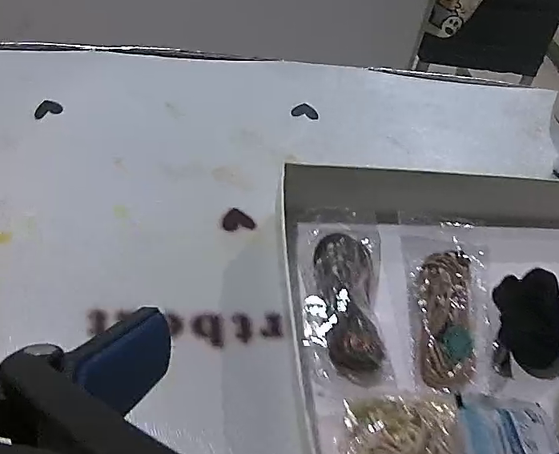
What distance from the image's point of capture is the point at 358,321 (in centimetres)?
41.4

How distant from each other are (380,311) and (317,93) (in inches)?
11.24

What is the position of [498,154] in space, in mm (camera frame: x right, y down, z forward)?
(233, -77, 606)

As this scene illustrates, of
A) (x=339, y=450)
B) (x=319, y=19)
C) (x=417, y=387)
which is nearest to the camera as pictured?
(x=339, y=450)

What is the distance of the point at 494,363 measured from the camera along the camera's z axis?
0.408m

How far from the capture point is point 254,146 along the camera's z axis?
554mm

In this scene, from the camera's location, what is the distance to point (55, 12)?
3.900ft

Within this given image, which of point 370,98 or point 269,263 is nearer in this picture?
point 269,263

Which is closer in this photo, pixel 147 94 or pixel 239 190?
pixel 239 190

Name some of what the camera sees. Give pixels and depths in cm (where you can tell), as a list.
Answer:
- white shallow box [433,187]: 49.3 cm
- white table [47,182]: 48.0 cm
- clear bag [339,307]
- light blue packet [500,430]: 33.7 cm

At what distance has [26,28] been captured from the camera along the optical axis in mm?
1203

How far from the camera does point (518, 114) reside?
67.0 cm

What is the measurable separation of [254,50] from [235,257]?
94.7 cm

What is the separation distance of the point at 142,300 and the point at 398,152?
0.297 metres

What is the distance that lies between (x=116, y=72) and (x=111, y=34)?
716 millimetres

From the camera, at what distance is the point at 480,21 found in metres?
1.355

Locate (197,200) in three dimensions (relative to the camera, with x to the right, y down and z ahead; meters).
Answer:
(-0.068, -0.021, 0.493)

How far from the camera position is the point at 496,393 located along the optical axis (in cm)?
39.4
